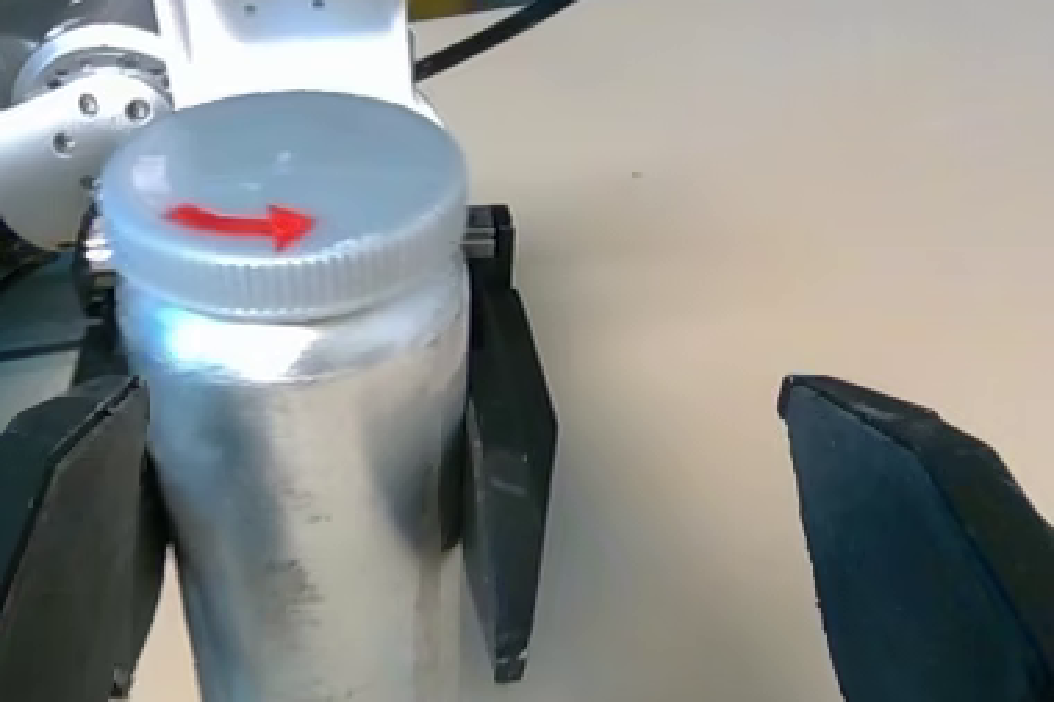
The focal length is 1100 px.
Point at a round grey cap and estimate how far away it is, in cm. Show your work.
Position in the image: (267, 206)
Edges: (101, 206), (464, 206)
Size in pixels = 464 - 101 = 363 px
Physical size ~ 4.9 cm
Distance = focal length * physical size / size in pixels = 1100 * 4.9 / 363 = 14.8 cm
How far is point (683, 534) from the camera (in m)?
0.34
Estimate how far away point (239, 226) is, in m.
0.14
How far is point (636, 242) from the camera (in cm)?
47.2
